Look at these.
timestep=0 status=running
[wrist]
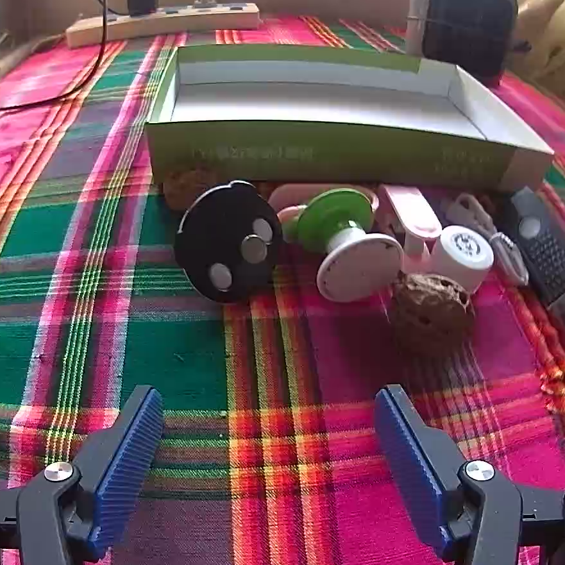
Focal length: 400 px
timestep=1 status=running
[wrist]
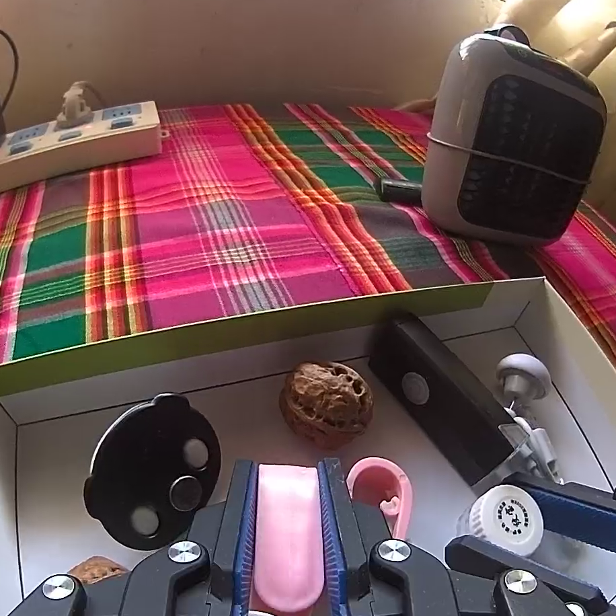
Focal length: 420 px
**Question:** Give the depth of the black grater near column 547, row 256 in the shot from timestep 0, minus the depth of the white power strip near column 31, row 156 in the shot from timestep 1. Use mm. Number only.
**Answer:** -82

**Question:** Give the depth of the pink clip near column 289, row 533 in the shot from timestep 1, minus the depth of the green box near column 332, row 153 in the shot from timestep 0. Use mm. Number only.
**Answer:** -87

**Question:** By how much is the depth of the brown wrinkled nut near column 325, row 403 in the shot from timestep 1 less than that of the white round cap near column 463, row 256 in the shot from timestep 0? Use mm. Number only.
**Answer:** 21

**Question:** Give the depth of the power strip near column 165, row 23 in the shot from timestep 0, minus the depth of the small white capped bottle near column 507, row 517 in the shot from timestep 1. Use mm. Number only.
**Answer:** 294

